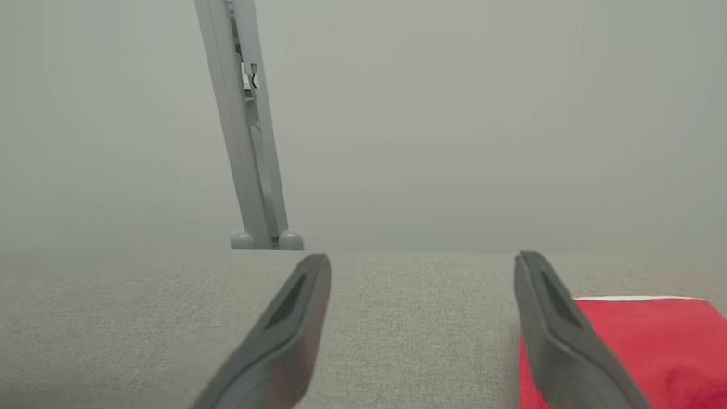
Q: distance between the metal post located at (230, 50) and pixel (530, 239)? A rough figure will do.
514 millimetres

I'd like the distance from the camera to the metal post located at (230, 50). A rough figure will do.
656 millimetres

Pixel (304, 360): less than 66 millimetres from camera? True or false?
false

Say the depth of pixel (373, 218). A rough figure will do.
729 millimetres

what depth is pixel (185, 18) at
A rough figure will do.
642 millimetres

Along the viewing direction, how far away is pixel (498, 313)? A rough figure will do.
334 millimetres

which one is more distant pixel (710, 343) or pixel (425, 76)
pixel (425, 76)

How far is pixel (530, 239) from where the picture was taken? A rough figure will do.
696 millimetres

